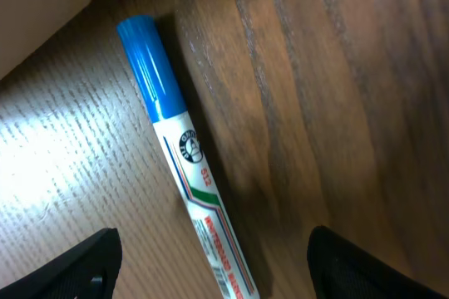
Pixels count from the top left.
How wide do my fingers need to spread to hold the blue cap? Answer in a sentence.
To grasp the blue cap, the gripper must open about 13 mm.
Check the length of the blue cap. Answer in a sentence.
End to end, the blue cap spans about 38 mm.
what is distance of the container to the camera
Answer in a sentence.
The estimated depth of the container from the camera is 93 mm.
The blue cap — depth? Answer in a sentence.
Looking through the camera, the blue cap is about 100 mm away.
